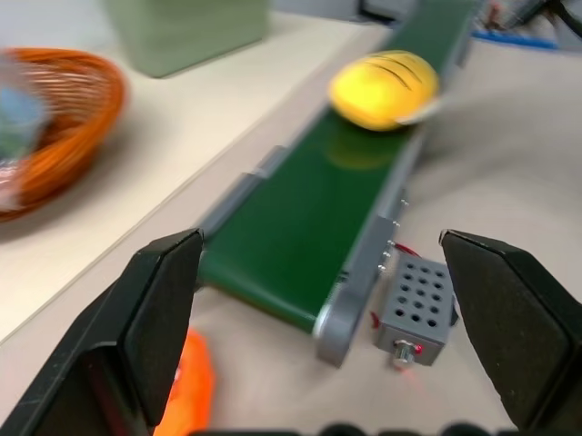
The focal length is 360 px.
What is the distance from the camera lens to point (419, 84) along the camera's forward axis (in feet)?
0.94

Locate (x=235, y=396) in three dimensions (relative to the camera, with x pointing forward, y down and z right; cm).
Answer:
(21.3, 10.5, -3.3)

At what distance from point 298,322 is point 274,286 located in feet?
0.08

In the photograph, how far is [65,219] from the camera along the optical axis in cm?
32.4

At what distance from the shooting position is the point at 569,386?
6.2cm

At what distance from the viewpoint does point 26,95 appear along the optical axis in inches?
12.57

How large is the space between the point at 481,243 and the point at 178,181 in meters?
0.32

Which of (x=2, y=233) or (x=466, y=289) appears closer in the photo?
(x=466, y=289)

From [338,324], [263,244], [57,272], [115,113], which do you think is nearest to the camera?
[338,324]

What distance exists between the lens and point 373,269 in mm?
194

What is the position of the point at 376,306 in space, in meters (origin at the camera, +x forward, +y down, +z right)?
(0.253, 0.061, 0.060)

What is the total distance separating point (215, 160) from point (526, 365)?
35.7cm

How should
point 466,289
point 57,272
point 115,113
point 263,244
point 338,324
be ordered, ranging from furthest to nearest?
1. point 115,113
2. point 57,272
3. point 263,244
4. point 338,324
5. point 466,289

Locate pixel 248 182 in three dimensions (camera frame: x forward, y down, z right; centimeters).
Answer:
(25.4, -2.7, -3.0)

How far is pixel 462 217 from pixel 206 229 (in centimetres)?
22.3

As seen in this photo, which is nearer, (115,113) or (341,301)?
(341,301)

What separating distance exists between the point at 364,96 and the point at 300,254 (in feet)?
0.48

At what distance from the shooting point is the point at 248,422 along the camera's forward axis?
20.2 cm

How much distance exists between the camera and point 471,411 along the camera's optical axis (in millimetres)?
203

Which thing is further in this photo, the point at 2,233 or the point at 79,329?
the point at 2,233

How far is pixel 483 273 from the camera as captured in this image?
8.1cm

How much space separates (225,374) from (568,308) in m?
0.20

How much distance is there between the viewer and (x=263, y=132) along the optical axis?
426 mm
